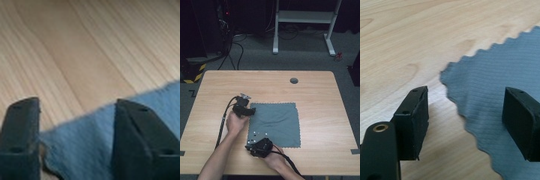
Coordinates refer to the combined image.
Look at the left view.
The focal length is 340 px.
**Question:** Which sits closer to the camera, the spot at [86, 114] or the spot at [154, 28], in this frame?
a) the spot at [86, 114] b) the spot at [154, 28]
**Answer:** a

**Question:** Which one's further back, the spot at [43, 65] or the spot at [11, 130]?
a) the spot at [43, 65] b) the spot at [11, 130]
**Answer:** a

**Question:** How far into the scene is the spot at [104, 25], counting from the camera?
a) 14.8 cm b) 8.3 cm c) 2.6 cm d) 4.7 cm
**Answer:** a

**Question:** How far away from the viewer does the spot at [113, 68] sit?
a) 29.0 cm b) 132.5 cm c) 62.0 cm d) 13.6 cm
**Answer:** d

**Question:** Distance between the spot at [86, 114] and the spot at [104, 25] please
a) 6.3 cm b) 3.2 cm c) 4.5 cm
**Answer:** c

